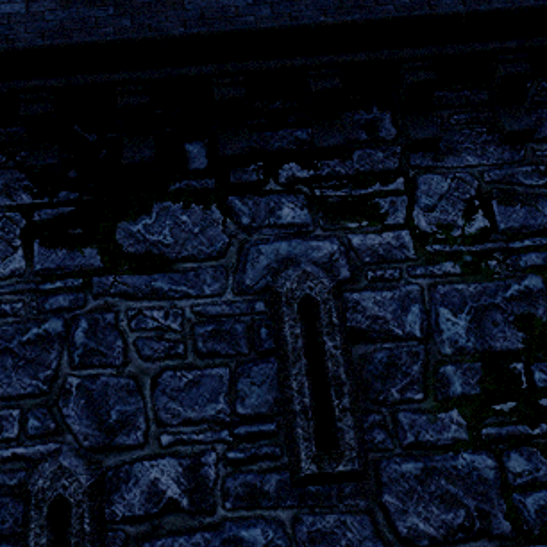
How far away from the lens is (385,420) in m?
5.07

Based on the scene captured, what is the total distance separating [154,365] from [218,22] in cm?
374

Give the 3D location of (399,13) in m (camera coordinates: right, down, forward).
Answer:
(1.31, -2.64, 6.56)

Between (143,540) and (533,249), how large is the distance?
15.3 feet

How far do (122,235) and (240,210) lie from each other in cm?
123

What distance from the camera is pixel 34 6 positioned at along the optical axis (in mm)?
6637

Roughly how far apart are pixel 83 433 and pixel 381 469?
8.85 feet

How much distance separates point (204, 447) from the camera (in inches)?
194

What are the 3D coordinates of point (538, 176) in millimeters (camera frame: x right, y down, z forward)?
(2771, -956, 6320)

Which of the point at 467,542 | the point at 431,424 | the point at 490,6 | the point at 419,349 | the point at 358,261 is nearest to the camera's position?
the point at 467,542

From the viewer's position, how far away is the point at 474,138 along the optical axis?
653cm

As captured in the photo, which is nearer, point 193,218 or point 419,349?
point 419,349

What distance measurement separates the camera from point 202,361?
17.4 feet

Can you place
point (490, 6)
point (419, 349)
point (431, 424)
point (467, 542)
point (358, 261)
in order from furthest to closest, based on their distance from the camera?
point (490, 6)
point (358, 261)
point (419, 349)
point (431, 424)
point (467, 542)

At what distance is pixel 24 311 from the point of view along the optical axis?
18.1ft

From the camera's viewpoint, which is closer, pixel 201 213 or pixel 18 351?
pixel 18 351

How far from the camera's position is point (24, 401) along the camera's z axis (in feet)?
16.7

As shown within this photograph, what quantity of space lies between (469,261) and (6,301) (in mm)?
4584

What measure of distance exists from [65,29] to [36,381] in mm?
3762

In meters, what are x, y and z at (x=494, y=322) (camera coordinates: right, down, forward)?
(2.11, 0.51, 5.54)

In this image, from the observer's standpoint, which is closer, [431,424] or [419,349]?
[431,424]

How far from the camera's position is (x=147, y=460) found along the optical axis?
4.86 metres

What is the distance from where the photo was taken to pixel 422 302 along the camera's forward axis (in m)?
5.62
